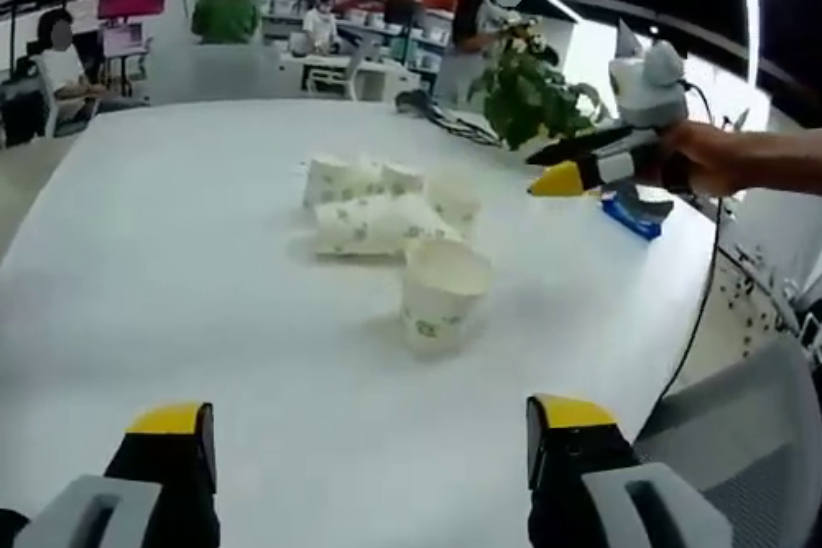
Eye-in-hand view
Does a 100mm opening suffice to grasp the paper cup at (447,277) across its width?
yes
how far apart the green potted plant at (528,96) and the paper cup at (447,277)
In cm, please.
That's roughly 65cm.
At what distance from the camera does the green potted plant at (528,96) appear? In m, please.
0.69m, roughly.
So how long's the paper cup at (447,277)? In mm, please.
About 94mm.
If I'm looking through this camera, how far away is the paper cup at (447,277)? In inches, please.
Its depth is about 10in.
